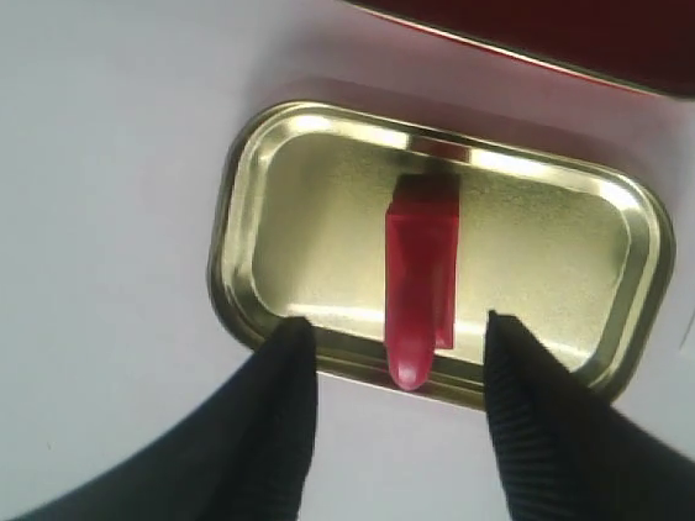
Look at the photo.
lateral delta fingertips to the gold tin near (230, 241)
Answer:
Approximately 5.3 cm left.
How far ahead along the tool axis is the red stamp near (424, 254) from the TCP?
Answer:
About 5.0 cm along the axis.
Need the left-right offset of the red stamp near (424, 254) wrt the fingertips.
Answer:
0.8 cm right.
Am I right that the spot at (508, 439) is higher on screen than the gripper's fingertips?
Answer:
No.
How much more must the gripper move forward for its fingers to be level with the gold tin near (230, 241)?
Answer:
7.6 cm from the fingertips.
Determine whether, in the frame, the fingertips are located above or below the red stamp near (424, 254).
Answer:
In the frame, the fingertips are below the red stamp near (424, 254).
